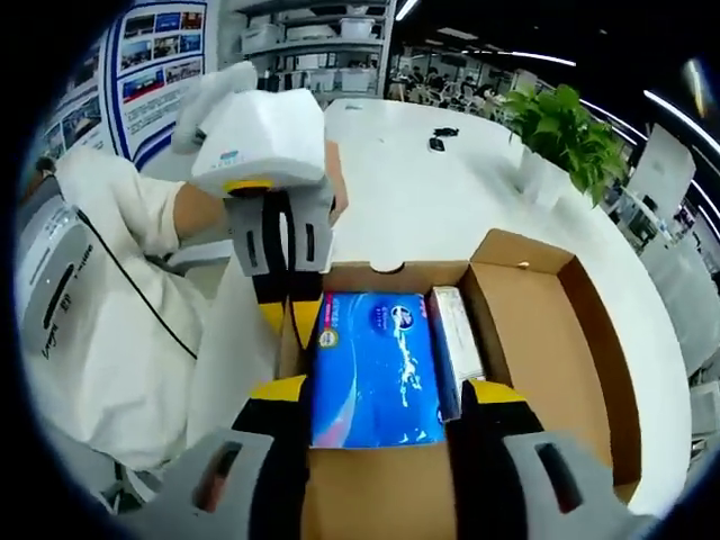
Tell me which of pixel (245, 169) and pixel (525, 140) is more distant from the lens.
pixel (525, 140)
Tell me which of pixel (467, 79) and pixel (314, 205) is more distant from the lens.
pixel (467, 79)
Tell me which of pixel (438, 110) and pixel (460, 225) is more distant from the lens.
pixel (438, 110)
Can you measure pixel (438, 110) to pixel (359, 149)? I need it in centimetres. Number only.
98.0
